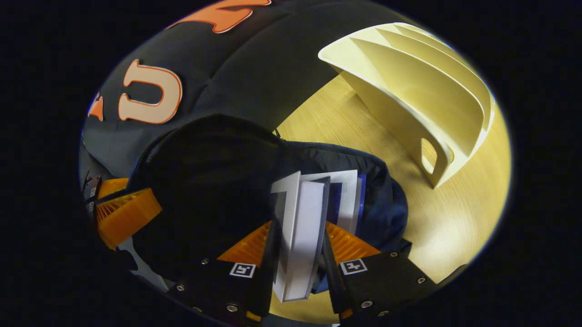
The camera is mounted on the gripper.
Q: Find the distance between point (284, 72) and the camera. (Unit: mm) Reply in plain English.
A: The camera is separated from point (284, 72) by 335 millimetres.
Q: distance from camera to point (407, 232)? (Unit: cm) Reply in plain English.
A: Along the camera's viewing axis, point (407, 232) is 17.4 centimetres out.
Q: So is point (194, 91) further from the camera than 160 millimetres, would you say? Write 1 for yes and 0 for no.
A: 1
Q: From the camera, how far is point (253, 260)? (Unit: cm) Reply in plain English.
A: Looking through the camera, point (253, 260) is about 6.7 centimetres away.
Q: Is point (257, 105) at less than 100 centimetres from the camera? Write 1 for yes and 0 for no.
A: 1
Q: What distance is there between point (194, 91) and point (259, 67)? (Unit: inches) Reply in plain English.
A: The distance from point (194, 91) to point (259, 67) is 7.7 inches.
